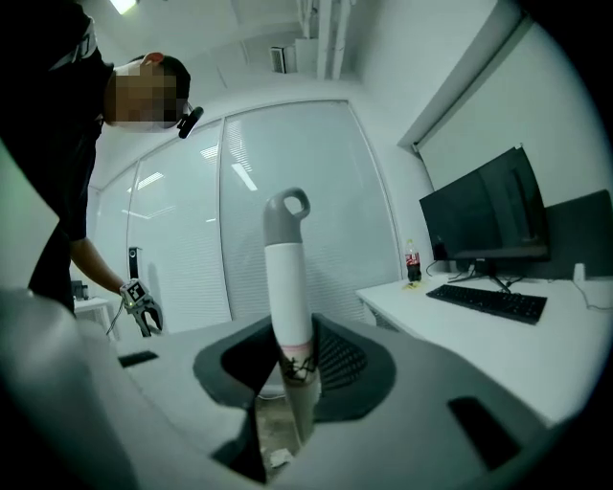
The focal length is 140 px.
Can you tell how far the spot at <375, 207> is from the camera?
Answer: 89.1 cm
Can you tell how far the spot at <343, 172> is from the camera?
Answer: 91.8 cm
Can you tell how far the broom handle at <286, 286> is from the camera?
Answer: 8.8 cm
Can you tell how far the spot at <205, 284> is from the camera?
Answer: 87.1 cm
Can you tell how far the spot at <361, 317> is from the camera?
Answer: 83.8 cm
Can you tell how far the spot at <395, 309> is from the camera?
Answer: 47.3 cm
